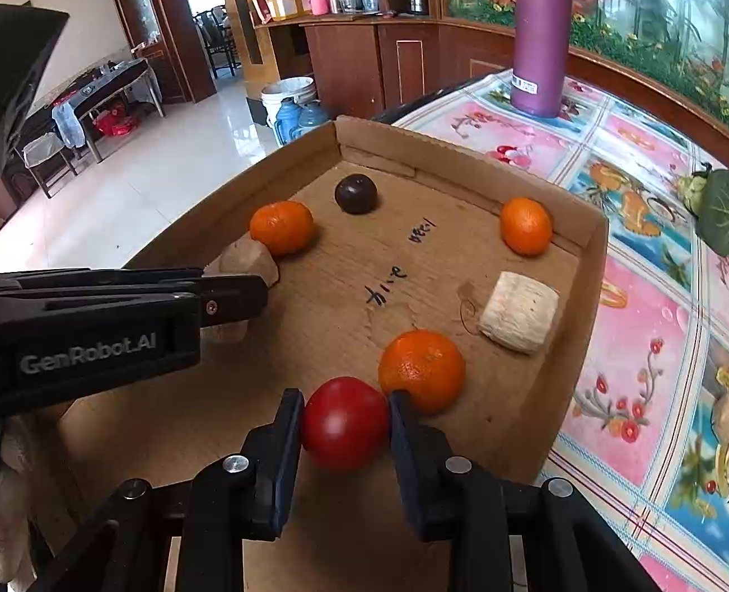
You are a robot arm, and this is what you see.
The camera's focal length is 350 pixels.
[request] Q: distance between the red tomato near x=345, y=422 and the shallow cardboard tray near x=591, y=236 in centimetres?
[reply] Around 17.0 cm
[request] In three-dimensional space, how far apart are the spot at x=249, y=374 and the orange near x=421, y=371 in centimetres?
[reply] Around 8.0 cm
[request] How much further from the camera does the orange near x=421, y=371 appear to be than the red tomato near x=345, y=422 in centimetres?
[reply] Around 2.4 cm
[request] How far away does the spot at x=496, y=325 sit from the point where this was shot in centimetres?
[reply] Around 13.8 cm
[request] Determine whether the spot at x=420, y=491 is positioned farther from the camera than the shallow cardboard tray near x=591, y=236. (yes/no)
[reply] No
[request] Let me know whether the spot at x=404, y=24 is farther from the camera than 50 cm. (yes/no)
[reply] Yes
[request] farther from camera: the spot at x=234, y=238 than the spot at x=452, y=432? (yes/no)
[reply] Yes
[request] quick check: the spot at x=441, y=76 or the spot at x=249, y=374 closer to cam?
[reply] The spot at x=249, y=374
